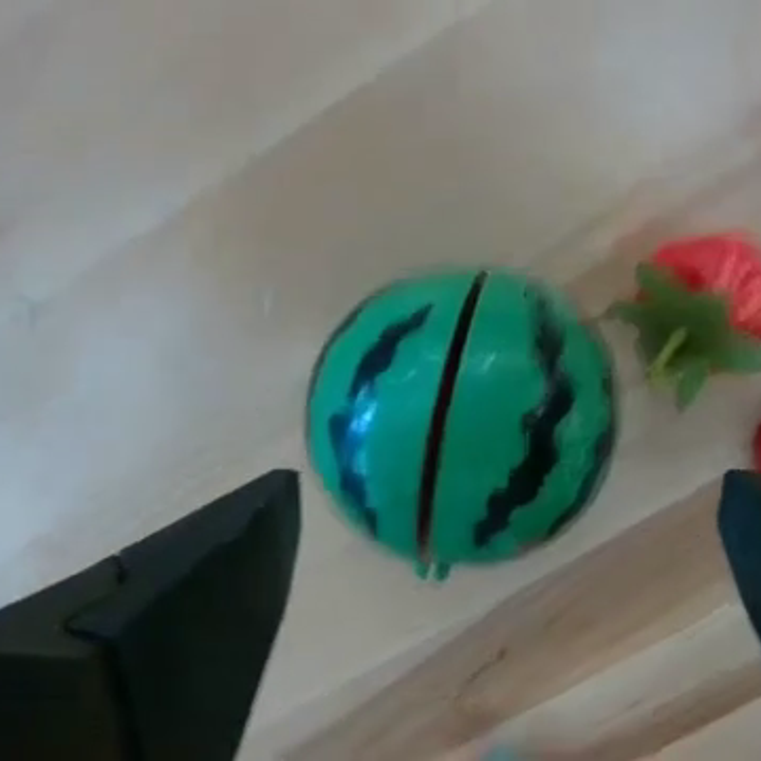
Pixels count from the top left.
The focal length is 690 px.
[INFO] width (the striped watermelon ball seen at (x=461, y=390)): 5.8 centimeters
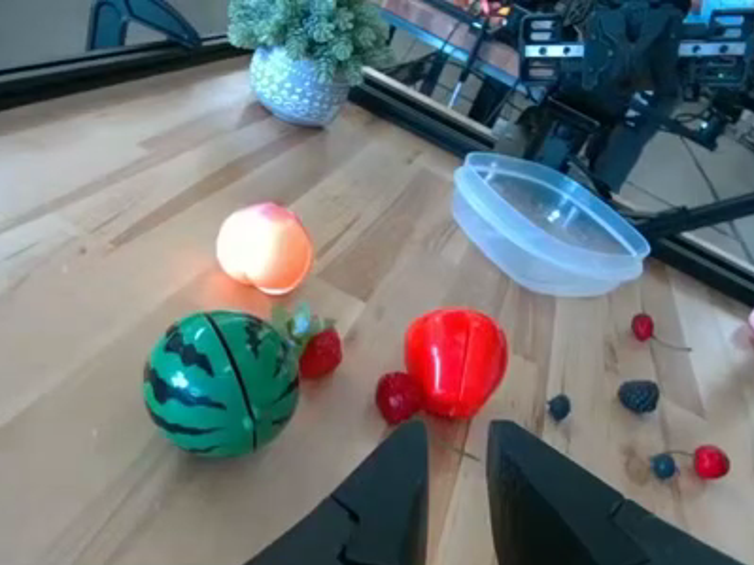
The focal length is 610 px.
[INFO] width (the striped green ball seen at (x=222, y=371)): 5.8 centimeters
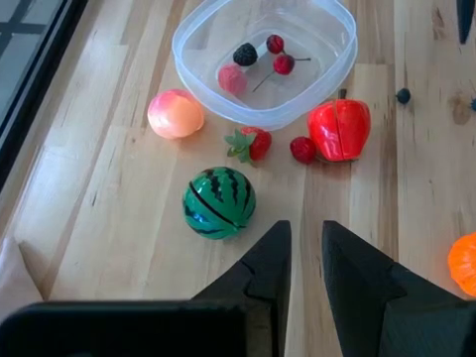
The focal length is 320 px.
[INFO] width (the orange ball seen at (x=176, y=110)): 5.3 centimeters
